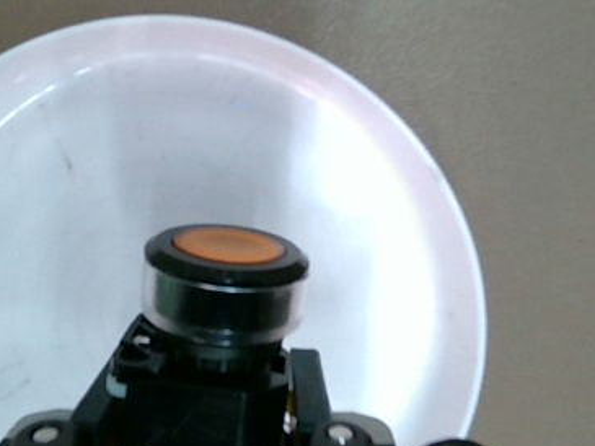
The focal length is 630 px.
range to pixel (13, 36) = 6.9 inches
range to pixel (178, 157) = 7.1 inches
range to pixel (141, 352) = 5.3 inches
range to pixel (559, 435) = 8.6 inches
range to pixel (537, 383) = 8.4 inches
